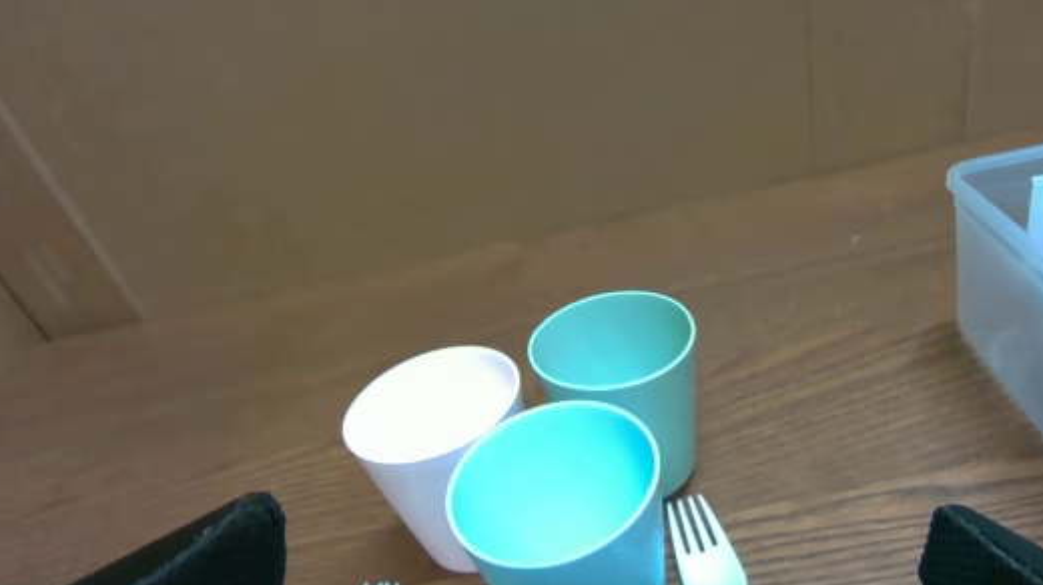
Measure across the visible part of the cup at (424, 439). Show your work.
Real span ≈ 7.8 cm
Edges: (401, 520), (452, 347)
Apparent span = √((452 − 401)² + (520 − 347)²) = 180 px
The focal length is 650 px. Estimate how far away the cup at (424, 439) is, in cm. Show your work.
Depth = focal length × real span ÷ apparent span = 650 × 7.8 ÷ 180 = 28.2 cm
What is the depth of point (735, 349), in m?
0.406
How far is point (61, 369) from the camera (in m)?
0.567
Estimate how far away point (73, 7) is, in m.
0.484
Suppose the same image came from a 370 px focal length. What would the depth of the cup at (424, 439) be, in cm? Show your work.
Depth = focal length × real span ÷ apparent span = 370 × 7.8 ÷ 180 = 16.0 cm
